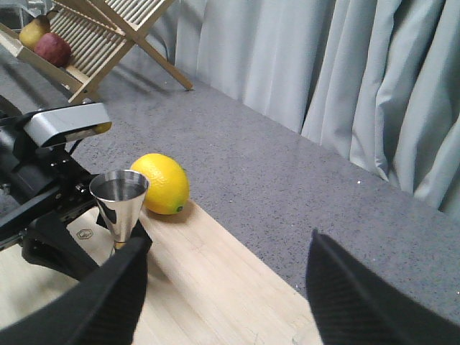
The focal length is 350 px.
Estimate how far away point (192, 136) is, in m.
0.675
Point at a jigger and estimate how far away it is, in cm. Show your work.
Location: (118, 190)
Opposite edges: (101, 215), (145, 196)
Size in the image = sqrt((145 - 101)^2 + (215 - 196)^2) = 48 px
Actual size: about 4.0 cm
Distance from the camera = focal length * actual size / size in the image = 350 * 4.0 / 48 = 29.2 cm
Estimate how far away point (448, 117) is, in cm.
51.7
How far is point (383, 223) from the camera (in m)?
0.506
